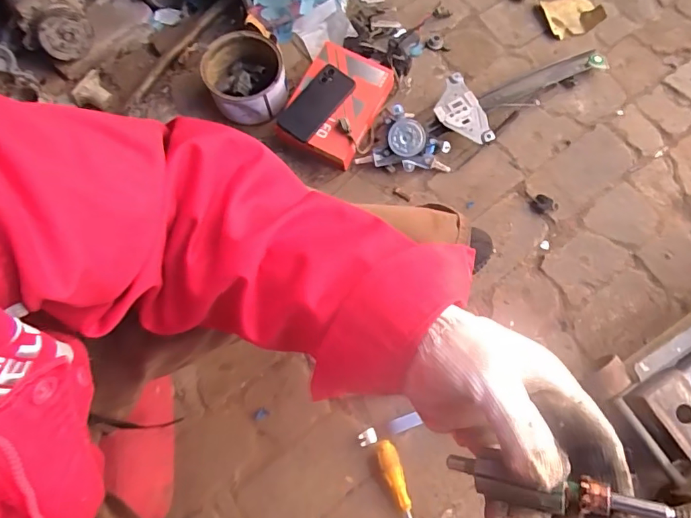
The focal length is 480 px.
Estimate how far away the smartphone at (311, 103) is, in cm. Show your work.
Edge pixels: (344, 73), (287, 134)
True size across the view ≈ 16.0 cm
Size in the image = √((344 - 287)² + (134 - 73)²) = 83 px
Depth = focal length · true size / size in the image = 480 · 16.0 / 83 = 92.5 cm
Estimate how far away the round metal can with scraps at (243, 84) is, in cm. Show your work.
Edge pixels: (243, 30), (243, 126)
True size across the view ≈ 18.7 cm
Size in the image = 126 - 30 = 96 px
Depth = focal length · true size / size in the image = 480 · 18.7 / 96 = 93.5 cm
